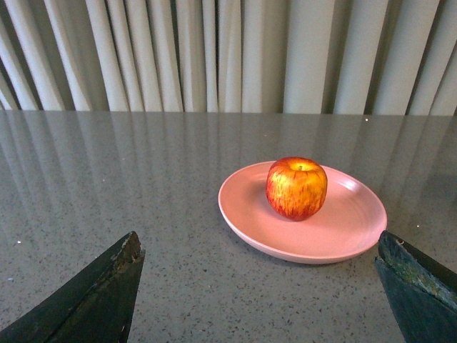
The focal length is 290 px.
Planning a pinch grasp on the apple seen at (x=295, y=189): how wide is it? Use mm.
68mm
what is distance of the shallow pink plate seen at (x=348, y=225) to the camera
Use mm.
332mm
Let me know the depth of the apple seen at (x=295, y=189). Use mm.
309mm
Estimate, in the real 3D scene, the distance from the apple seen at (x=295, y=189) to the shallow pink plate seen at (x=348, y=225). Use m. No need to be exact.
0.08m
